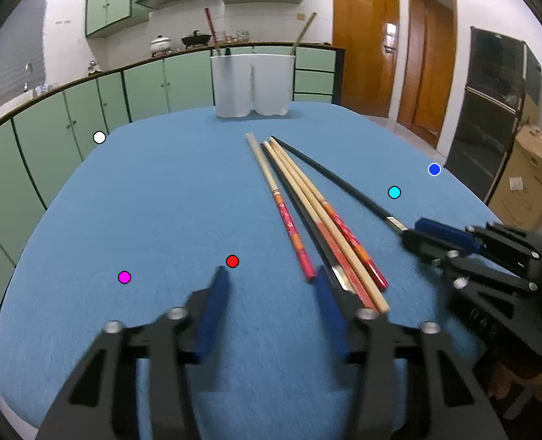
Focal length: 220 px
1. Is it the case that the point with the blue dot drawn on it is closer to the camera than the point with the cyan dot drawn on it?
No
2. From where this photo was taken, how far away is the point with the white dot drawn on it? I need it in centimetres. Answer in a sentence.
The picture puts the point with the white dot drawn on it at a depth of 134.9 centimeters.
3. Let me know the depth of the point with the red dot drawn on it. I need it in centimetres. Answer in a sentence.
From the lens, the point with the red dot drawn on it is about 13.6 centimeters away.
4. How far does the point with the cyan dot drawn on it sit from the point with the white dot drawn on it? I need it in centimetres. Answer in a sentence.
The vector from the point with the white dot drawn on it to the point with the cyan dot drawn on it has a length of 204.5 centimeters.
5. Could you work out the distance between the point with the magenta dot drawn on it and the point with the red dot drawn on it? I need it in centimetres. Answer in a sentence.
Measured point to point, the point with the magenta dot drawn on it and the point with the red dot drawn on it are 7.6 centimeters apart.
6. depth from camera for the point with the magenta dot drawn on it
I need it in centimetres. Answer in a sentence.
Measured from the camera, the point with the magenta dot drawn on it is 12.2 centimeters away.
